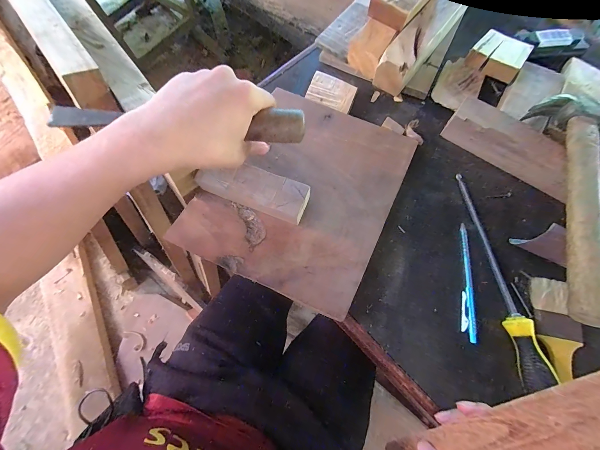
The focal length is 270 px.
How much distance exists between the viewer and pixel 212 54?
1385mm

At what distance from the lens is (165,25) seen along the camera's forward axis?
5.151ft

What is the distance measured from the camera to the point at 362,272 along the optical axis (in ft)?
1.012

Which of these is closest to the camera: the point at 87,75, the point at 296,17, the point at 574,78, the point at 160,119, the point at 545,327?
the point at 160,119

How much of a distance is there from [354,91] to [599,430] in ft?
1.318

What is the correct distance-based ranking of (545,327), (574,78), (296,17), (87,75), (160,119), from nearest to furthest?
(160,119) < (87,75) < (545,327) < (574,78) < (296,17)

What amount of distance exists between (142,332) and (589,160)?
3.832 ft

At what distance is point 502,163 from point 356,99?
218 millimetres

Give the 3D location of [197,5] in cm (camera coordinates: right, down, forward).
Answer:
(-54.8, -118.1, 143.0)

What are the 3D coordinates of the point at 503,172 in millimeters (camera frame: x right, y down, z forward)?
(260, -67, 340)

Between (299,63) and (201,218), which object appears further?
(299,63)

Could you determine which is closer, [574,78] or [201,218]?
[201,218]

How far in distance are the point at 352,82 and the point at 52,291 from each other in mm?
1196

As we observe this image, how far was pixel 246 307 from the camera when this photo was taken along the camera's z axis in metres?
0.506

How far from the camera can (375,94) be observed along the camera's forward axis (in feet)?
1.333

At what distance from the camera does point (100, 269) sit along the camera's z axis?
3.312 feet

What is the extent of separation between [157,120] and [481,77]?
1.452 ft

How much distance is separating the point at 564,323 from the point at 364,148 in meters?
0.293

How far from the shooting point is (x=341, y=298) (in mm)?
298

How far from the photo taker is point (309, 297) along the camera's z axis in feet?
0.978

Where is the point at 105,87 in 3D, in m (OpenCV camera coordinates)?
(-0.207, -0.146, 0.282)

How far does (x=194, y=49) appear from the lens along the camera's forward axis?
1376 mm
